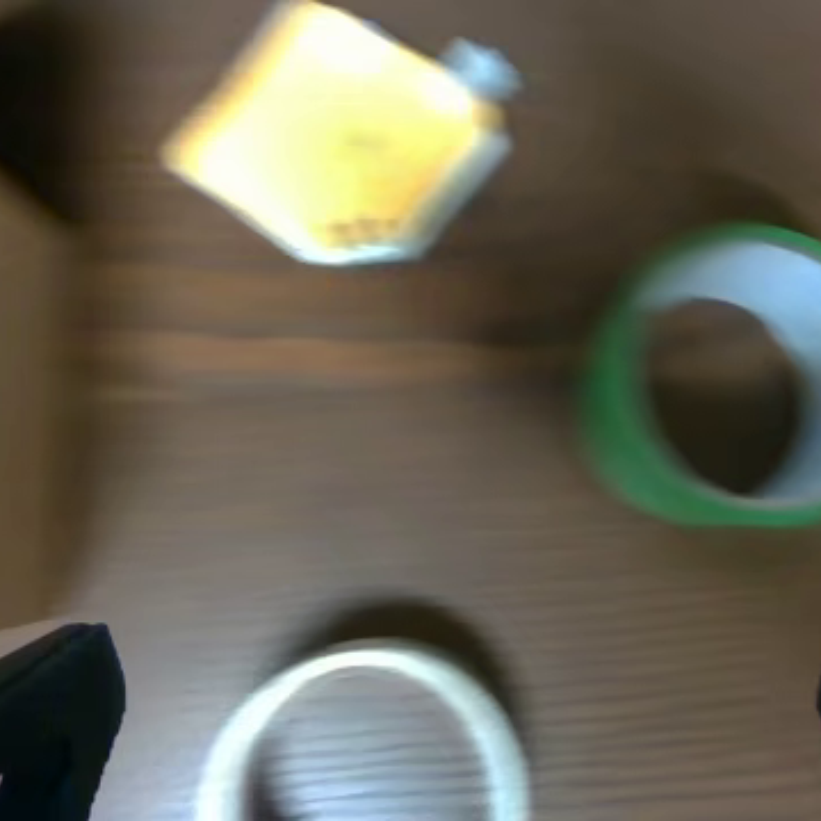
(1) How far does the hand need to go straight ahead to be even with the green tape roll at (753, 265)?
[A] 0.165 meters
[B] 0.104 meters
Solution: A
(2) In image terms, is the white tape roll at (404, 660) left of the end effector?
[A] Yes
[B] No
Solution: A
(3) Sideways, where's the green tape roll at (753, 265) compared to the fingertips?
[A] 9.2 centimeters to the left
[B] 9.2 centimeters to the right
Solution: B
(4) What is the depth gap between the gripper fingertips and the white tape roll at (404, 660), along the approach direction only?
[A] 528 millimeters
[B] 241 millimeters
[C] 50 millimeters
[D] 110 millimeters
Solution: D
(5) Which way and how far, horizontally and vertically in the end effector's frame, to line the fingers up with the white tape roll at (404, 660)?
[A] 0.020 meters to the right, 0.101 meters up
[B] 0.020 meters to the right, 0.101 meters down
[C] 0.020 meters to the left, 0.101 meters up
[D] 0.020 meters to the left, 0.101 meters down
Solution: D
